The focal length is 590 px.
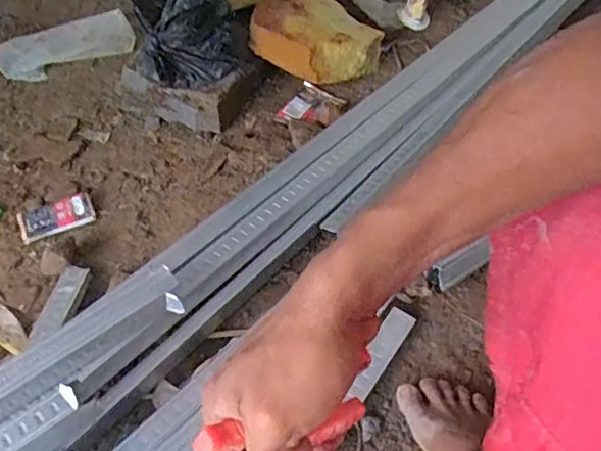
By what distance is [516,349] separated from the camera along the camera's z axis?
379 mm

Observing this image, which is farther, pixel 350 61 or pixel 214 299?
pixel 350 61

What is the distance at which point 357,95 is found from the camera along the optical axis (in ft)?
3.510

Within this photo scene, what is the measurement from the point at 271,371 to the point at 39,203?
793mm

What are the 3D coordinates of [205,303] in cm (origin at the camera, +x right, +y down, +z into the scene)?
(-12.2, 10.1, 76.3)

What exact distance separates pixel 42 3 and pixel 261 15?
1.852ft

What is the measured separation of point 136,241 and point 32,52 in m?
0.509

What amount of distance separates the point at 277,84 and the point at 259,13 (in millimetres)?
124

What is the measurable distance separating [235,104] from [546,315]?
2.446 feet

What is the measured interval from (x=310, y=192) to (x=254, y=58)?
0.325m

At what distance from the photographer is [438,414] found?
0.651m

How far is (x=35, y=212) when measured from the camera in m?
0.906

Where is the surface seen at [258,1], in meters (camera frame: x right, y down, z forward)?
(-0.080, -0.431, 1.132)

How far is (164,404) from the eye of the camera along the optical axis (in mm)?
684

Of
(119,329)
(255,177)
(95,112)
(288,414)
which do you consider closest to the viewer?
(288,414)

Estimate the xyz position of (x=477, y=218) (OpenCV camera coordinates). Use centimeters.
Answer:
(8.6, -0.3, 28.2)

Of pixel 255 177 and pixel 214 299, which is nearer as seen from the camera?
pixel 214 299

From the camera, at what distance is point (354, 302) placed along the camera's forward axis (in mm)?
274

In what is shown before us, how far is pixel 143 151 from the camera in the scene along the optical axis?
0.995m

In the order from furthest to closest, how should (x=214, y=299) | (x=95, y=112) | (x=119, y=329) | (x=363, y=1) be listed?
(x=363, y=1)
(x=95, y=112)
(x=214, y=299)
(x=119, y=329)

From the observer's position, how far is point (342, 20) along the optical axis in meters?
1.081

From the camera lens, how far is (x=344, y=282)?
0.893 feet
